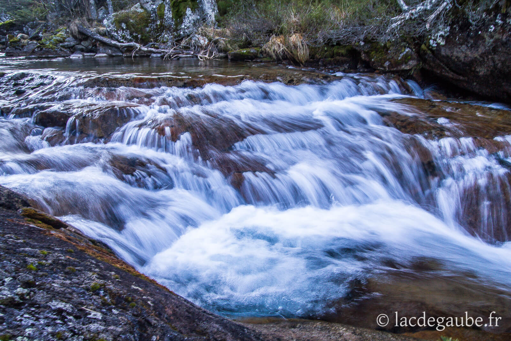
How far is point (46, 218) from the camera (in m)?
2.04
